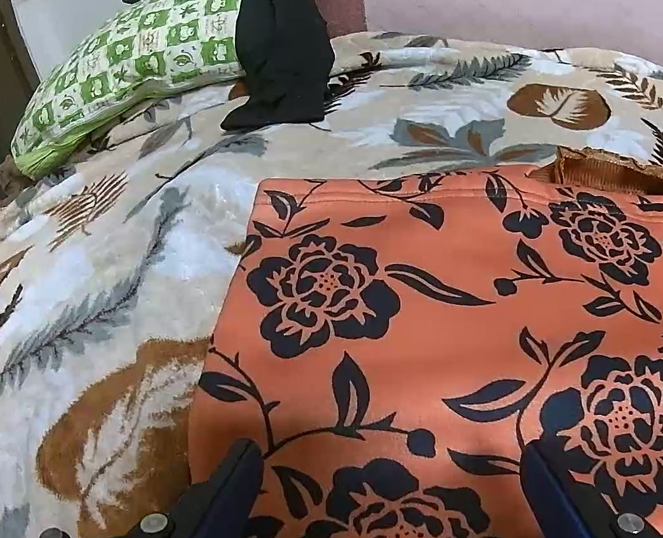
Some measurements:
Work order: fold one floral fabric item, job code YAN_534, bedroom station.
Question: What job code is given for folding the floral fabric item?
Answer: YAN_534

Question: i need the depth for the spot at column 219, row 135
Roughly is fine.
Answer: Around 428 mm.

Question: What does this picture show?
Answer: A gripper is held over a floral piece of fabric laid on a bed with a patterned blanket, with a pillow and a dark cloth item further back.

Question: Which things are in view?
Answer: A floral fabric item, a leaf-patterned blanket, a checked pillow, a dark cloth item and the tips of a gripper are in view.

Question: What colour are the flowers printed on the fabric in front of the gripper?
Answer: Black or very dark navy

